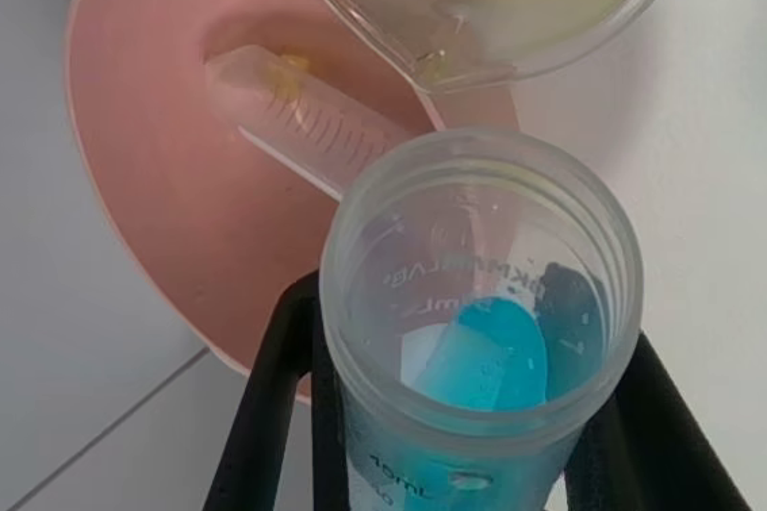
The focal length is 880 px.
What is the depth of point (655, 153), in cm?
25.5
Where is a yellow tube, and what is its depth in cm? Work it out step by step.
Location: (315, 122)
Edge pixels: (270, 154), (323, 80)
Size in the image = sqrt((323 - 270)^2 + (154 - 80)^2) = 91 px
Real size ≈ 2.8 cm
Distance from the camera = focal length * real size / size in the image = 880 * 2.8 / 91 = 27.1 cm
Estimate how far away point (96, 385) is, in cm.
40.9
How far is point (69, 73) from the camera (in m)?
0.26
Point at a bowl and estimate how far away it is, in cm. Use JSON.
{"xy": [153, 148], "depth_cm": 29.7}
